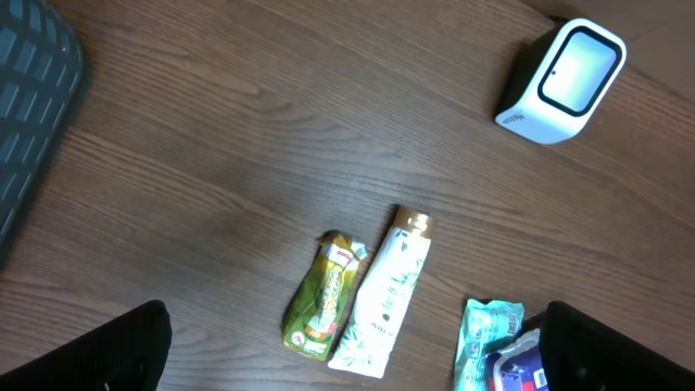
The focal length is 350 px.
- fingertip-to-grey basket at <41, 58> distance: 35 cm.
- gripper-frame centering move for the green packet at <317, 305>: 3 cm left; 20 cm down.
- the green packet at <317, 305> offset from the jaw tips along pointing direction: 22 cm.
